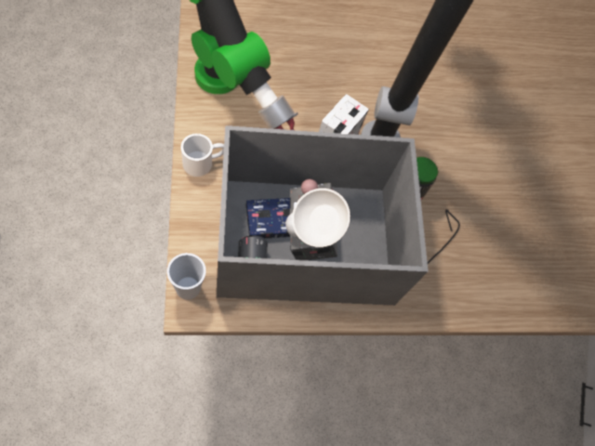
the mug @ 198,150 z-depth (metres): 1.4
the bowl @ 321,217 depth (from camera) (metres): 1.2
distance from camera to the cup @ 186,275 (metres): 1.3
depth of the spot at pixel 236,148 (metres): 1.3
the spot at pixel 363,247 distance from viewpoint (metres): 1.4
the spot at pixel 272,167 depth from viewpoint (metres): 1.4
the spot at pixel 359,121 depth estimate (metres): 1.3
